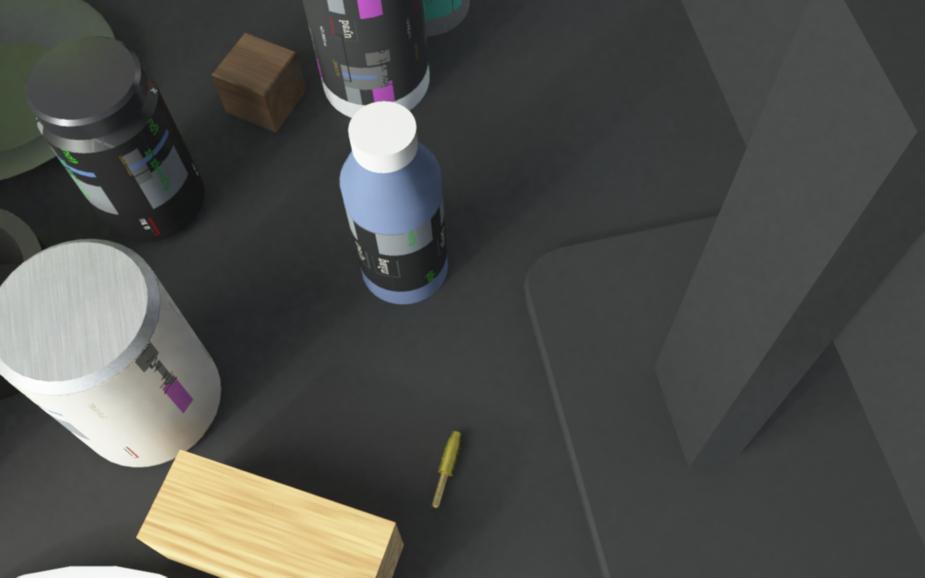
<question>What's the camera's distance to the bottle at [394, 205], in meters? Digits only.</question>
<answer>0.425</answer>
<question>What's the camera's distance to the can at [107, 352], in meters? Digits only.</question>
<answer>0.377</answer>
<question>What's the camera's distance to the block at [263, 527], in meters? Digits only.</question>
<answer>0.406</answer>
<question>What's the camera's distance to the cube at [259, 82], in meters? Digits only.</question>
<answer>0.536</answer>
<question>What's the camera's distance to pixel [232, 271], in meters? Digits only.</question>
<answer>0.520</answer>
